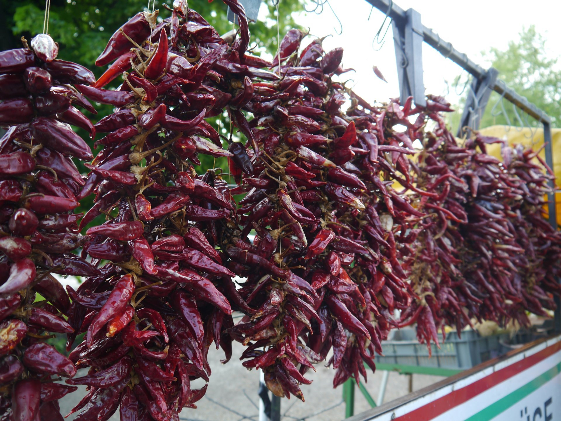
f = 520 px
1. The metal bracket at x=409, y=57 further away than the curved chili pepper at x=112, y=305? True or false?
True
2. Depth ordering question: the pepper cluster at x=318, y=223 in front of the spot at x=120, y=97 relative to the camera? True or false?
False
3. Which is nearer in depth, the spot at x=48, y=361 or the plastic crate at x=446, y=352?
The spot at x=48, y=361
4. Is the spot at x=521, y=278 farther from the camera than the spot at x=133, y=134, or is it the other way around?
The spot at x=521, y=278
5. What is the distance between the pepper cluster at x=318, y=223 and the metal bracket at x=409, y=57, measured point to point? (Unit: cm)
~59.1 cm
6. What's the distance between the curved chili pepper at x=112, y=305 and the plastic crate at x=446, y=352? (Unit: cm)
~138.7 cm
